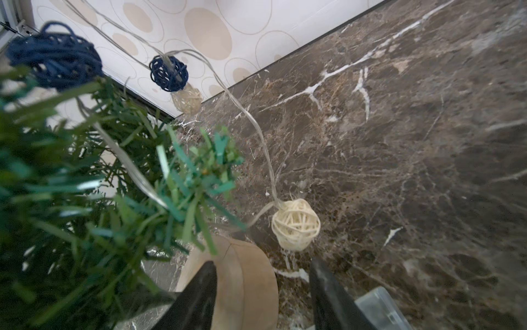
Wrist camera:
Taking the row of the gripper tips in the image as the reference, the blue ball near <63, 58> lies above it.
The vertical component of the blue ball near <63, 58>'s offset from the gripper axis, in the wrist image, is 9.0 centimetres up.
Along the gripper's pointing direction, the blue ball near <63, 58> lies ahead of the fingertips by 2.8 centimetres.
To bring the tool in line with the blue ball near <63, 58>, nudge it left.
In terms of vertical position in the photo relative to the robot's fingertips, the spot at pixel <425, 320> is further down.
